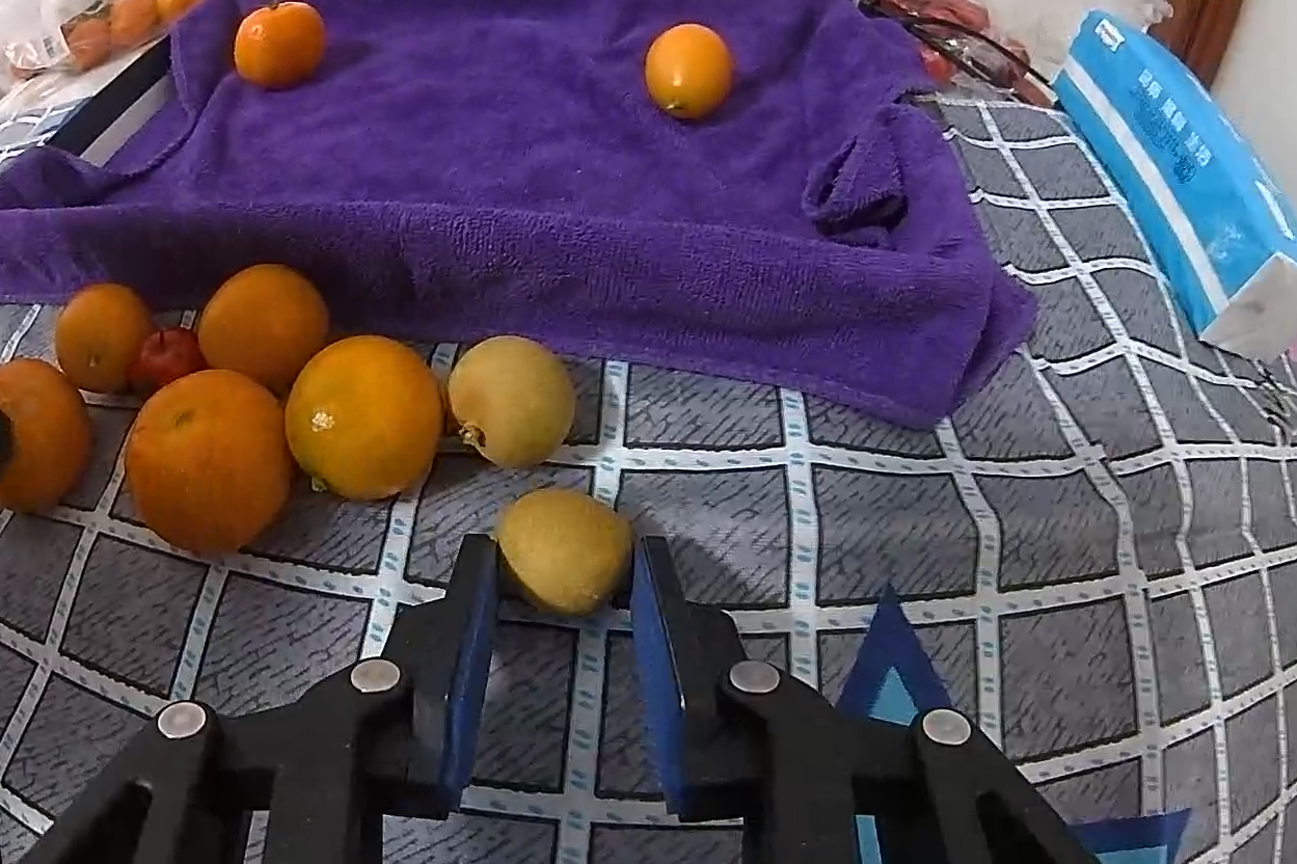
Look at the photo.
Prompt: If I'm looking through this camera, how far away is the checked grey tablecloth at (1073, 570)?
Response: About 10.7 cm from the camera.

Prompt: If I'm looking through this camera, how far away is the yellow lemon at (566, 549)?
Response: About 11.1 cm from the camera.

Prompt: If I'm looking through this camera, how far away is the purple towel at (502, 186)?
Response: About 18.9 cm from the camera.

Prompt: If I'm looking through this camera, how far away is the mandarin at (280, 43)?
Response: About 22.2 cm from the camera.

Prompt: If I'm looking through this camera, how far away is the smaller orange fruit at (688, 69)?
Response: About 19.4 cm from the camera.

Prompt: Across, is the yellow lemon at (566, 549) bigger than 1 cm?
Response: Yes.

